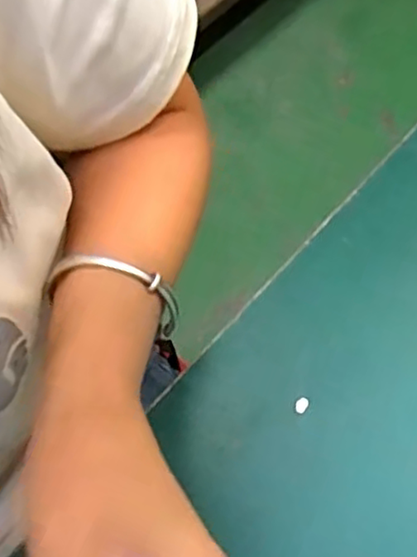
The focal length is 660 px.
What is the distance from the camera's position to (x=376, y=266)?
14.85 inches

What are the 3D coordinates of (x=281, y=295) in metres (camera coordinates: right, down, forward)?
(0.043, 0.010, 0.375)

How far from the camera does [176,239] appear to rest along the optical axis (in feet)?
1.12

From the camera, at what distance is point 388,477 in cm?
33.0

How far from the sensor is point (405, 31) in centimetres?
135.7

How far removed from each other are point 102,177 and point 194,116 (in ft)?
0.21

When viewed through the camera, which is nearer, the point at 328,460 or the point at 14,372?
the point at 14,372

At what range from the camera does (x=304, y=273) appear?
0.38 metres

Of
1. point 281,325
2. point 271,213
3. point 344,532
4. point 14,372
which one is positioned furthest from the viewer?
point 271,213

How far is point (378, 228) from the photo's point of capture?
385mm

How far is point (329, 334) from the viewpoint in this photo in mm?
363

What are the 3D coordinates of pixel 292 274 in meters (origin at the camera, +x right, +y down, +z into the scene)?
(0.049, -0.002, 0.379)

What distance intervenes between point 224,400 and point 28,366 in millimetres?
103

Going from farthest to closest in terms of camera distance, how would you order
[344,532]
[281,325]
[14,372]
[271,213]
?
[271,213] > [281,325] > [344,532] > [14,372]

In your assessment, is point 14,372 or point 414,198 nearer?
point 14,372

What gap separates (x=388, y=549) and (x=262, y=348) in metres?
0.12

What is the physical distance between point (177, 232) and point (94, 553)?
182mm

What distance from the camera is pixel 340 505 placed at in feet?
1.07

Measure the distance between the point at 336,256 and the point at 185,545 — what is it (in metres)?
0.22

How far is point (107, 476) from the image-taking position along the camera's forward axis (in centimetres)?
21.2

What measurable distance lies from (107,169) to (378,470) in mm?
205

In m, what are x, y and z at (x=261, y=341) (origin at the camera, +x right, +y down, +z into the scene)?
(0.030, 0.035, 0.362)
